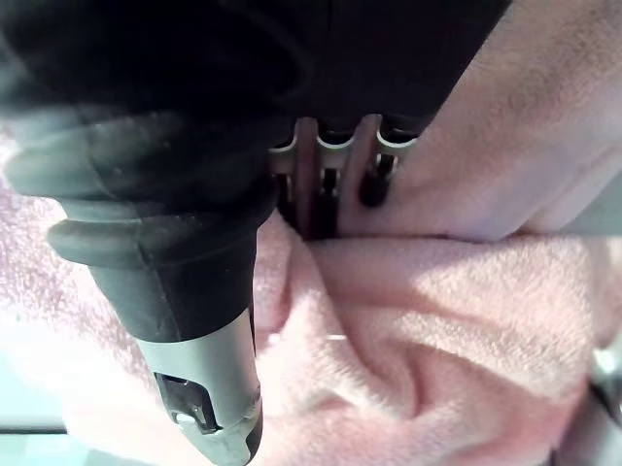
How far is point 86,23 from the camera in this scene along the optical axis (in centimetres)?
3.2

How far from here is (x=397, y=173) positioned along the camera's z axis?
0.117 metres

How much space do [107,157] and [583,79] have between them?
0.136 metres

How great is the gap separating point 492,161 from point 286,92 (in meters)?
0.097

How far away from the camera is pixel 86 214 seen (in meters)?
0.054

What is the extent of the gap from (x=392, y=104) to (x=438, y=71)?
1.2 cm

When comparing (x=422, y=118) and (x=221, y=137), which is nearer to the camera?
(x=221, y=137)

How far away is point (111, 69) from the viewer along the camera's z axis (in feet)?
0.119

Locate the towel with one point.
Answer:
[438,320]

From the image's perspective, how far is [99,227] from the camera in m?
0.054

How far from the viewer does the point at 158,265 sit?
5.7cm

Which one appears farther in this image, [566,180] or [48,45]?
[566,180]

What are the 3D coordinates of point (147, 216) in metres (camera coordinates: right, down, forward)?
(-0.029, -0.005, 0.054)

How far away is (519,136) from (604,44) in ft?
0.109

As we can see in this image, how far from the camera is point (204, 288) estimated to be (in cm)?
6.2

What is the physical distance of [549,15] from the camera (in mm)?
85

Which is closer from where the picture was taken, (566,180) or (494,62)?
(494,62)

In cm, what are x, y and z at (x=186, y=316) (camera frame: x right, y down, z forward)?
(-2.5, 1.6, 6.3)
